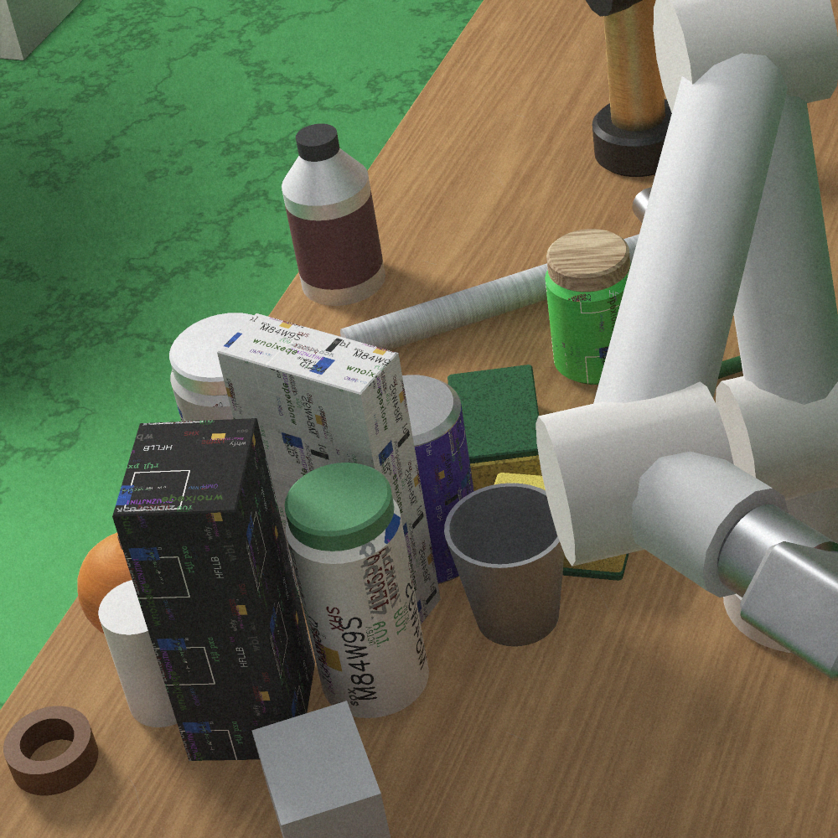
Input: Pick the nearer of the spot at (99,535) and the sponge @ (499,421).
Output: The sponge @ (499,421), I think.
Input: How much is the distance from the cup @ (508,537) to the sponge @ (499,421)? [cm]
Output: Somewhere around 11.5 cm.
Input: Say the depth of the box @ (214,582). [cm]
Output: That's 101.6 cm.
Input: distance the box @ (214,582) and the spot at (357,332)
[cm]
Output: Looks like 38.7 cm.
Input: depth check: the spot at (79,9) beyond the cup @ (508,537)?
Output: yes
Input: Which is the more distant of the spot at (357,332) and the spot at (109,731)?
Output: It would be the spot at (357,332).
Input: The spot at (802,505) — depth? [cm]
Output: It's about 106.4 cm away.
